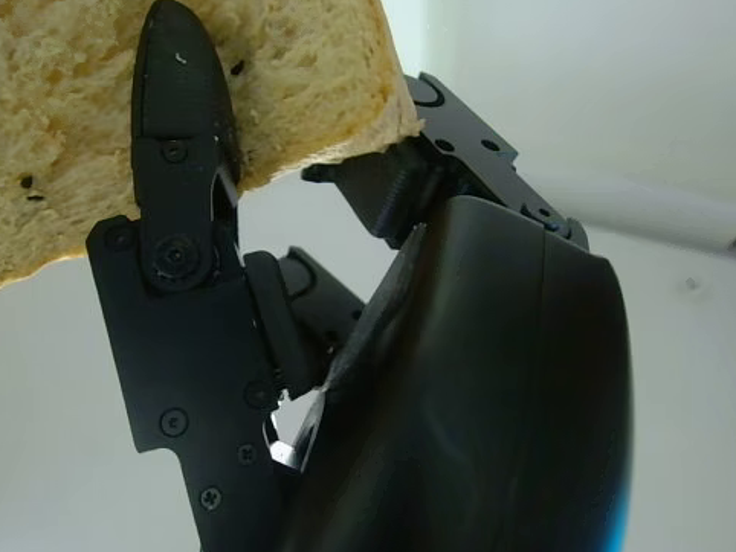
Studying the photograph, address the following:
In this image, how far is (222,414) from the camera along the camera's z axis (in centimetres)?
7.1

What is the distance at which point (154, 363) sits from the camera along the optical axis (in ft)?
0.234

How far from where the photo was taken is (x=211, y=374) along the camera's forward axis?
2.86 inches

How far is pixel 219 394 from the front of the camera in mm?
72

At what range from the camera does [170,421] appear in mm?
70
